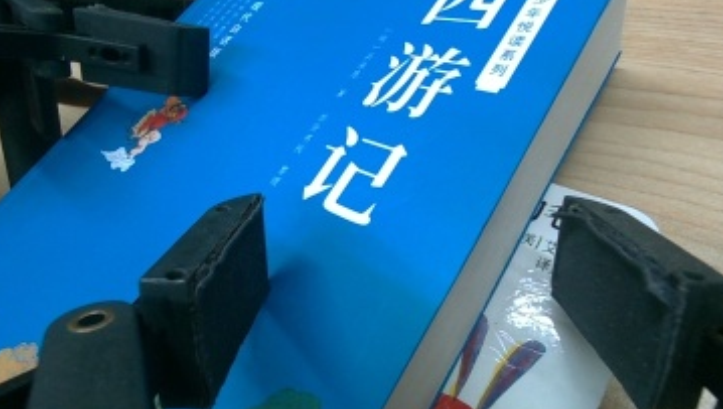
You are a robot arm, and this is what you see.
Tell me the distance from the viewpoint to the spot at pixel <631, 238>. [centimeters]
7.0 centimetres

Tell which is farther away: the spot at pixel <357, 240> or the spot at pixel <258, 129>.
The spot at pixel <258, 129>

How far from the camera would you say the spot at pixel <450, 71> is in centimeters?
10.0 centimetres

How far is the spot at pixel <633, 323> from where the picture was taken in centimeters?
6.9 centimetres

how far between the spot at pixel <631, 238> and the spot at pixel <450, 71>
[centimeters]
5.3 centimetres

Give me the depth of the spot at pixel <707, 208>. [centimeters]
11.8 centimetres

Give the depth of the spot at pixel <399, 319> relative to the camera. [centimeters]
7.6 centimetres

